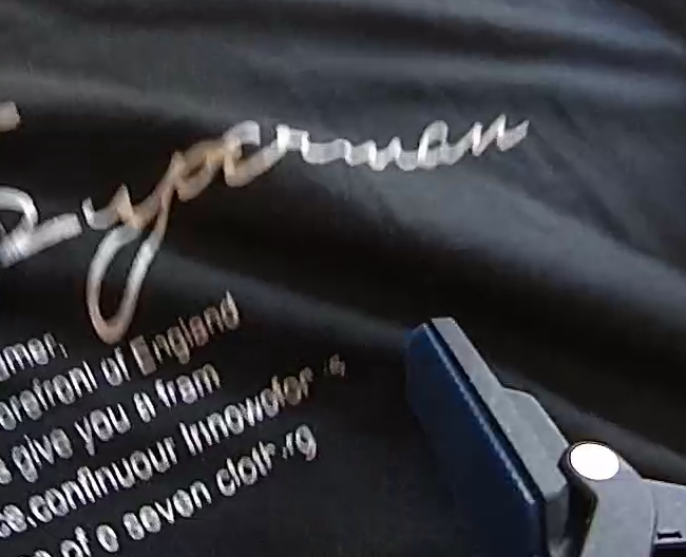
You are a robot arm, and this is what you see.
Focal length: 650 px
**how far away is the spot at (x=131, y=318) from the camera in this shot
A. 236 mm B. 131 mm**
B

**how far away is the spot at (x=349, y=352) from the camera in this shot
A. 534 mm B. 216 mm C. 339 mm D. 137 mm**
D

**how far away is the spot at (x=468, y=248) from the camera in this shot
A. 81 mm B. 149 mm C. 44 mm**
B

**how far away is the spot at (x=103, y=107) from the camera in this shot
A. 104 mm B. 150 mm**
B

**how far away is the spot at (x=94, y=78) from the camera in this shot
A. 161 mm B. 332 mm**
A

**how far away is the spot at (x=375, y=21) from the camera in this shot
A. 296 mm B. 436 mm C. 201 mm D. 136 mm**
C

